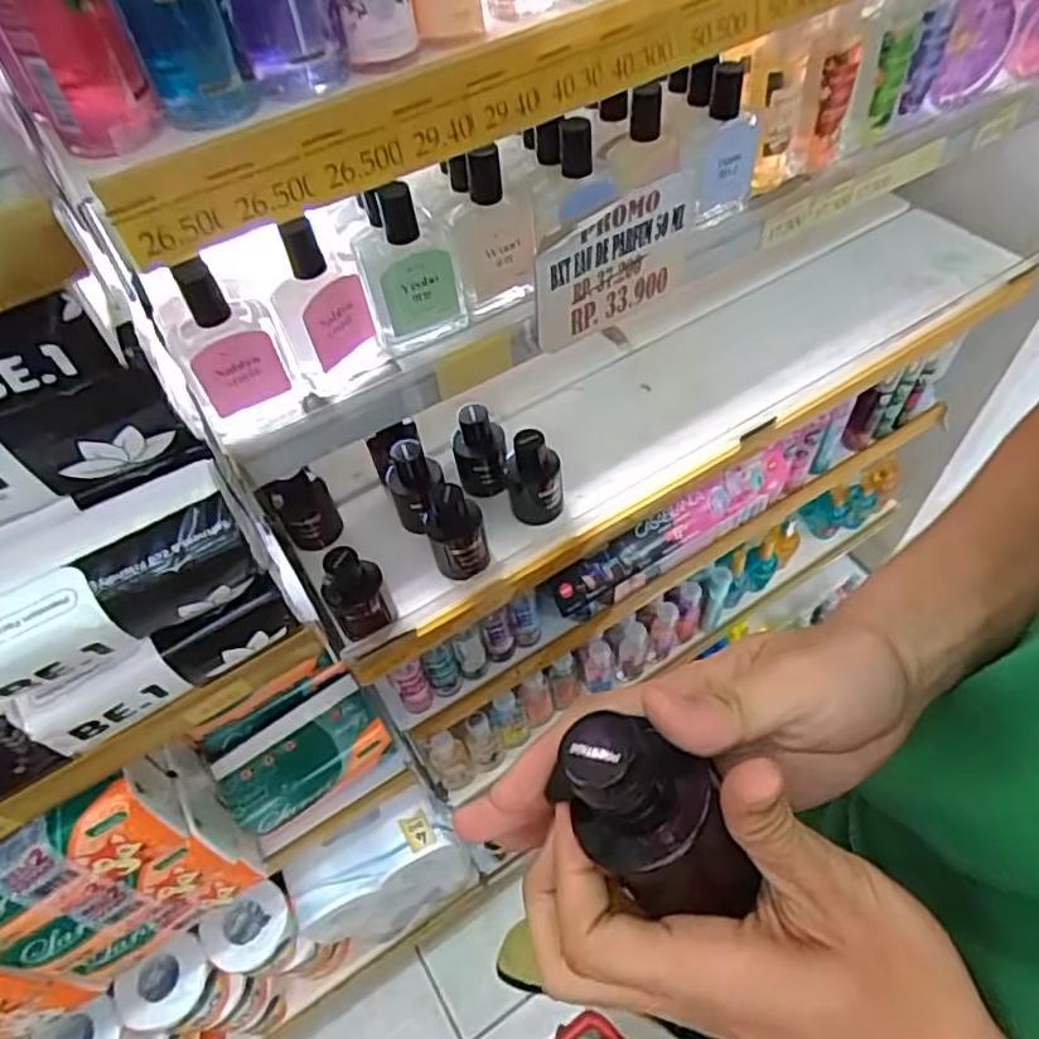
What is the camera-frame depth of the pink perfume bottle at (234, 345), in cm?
43.9
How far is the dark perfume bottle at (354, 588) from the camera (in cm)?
60.9
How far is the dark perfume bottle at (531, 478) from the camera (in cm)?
67.9
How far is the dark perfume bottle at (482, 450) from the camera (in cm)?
70.4
